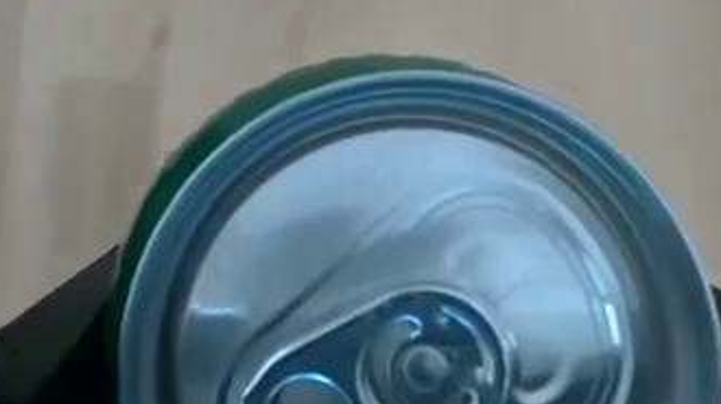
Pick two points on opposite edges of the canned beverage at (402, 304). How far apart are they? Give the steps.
Real span: about 5.6 cm
Edges: (123, 304), (711, 304)
Apparent span = 711 - 123 = 588 px
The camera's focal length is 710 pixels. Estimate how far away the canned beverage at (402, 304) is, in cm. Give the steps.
Distance from the camera = focal length * real span / apparent span = 710 * 5.6 / 588 = 6.8 cm
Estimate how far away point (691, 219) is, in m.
0.26
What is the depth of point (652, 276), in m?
0.07
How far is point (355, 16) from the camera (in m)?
0.26
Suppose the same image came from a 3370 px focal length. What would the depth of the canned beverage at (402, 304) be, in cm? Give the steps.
Distance from the camera = focal length * real span / apparent span = 3370 * 5.6 / 588 = 32.1 cm
